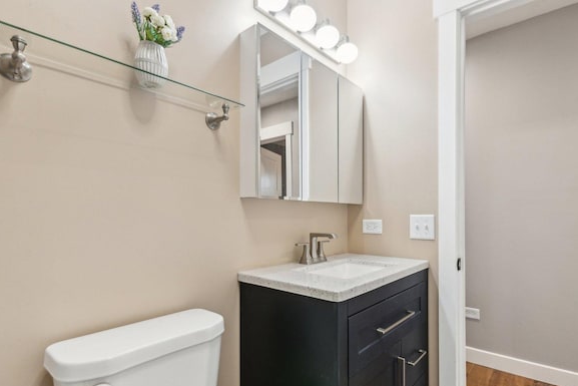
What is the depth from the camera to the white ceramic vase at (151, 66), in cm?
93.0
